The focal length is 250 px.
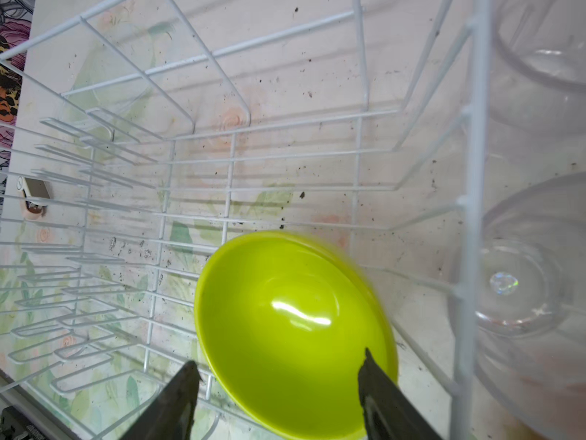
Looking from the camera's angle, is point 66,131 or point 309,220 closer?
point 309,220

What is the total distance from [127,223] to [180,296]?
0.410ft

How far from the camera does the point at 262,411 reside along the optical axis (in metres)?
0.142

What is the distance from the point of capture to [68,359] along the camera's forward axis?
0.995 ft

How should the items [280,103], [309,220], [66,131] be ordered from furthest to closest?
[66,131], [280,103], [309,220]

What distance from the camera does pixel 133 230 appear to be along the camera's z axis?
11.71 inches

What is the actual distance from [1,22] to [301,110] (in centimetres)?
71.3

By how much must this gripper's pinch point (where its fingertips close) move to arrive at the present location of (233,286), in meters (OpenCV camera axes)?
(-0.031, -0.016, 0.058)

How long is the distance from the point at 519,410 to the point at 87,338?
443 mm

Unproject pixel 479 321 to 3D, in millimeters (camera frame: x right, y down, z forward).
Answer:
(120, 61, 163)

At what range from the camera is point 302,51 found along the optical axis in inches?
9.29

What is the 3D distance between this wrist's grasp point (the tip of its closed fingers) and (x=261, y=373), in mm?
73

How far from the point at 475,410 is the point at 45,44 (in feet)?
2.512

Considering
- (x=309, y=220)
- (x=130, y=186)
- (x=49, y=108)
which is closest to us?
(x=309, y=220)

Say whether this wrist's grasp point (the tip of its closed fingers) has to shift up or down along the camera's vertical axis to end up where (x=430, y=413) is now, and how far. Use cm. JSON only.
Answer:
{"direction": "down", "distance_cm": 6.7}

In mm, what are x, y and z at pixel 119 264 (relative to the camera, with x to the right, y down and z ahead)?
(-216, 52, 291)

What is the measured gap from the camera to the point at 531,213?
16.2cm

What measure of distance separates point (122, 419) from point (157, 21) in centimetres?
46.5

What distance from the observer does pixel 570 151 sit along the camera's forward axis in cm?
15.9

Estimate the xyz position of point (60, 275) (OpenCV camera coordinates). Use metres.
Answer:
(-0.356, 0.078, 0.350)

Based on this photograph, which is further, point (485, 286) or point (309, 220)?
point (309, 220)

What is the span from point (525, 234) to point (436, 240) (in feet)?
0.155

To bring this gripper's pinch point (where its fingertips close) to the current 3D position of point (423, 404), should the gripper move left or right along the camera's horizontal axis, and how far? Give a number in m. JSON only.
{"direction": "right", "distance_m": 0.096}

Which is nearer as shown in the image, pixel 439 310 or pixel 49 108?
pixel 439 310

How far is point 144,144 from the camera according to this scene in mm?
308

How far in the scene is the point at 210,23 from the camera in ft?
0.940

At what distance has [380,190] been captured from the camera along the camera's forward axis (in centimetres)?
18.4
